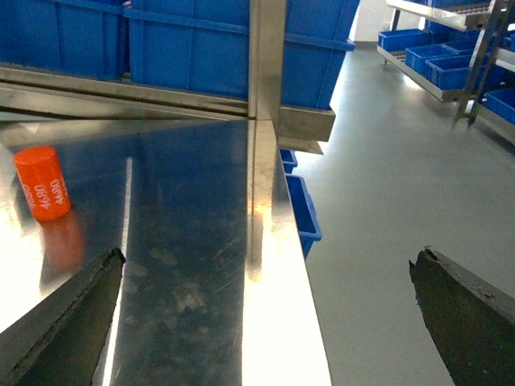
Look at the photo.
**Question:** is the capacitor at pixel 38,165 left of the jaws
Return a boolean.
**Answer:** true

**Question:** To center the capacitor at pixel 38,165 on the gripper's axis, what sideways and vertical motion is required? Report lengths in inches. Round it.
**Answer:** 9 inches to the left / 5 inches down

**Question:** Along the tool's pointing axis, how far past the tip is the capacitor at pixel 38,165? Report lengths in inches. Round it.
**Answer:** 11 inches

